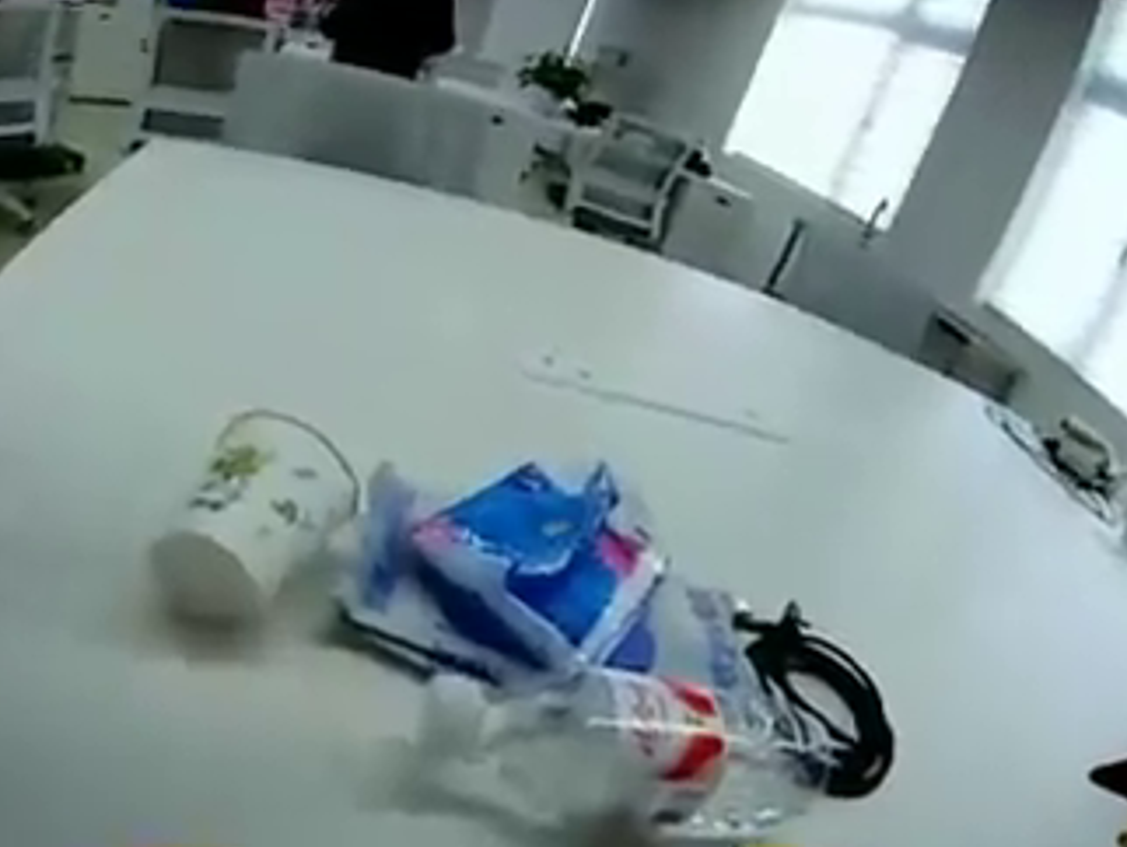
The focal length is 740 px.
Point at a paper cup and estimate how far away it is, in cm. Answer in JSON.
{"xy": [278, 488], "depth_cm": 29.2}
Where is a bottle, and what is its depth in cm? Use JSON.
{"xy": [596, 750], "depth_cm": 25.8}
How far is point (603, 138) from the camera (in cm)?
303.7
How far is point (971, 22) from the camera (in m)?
2.28
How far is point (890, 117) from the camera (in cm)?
285.4
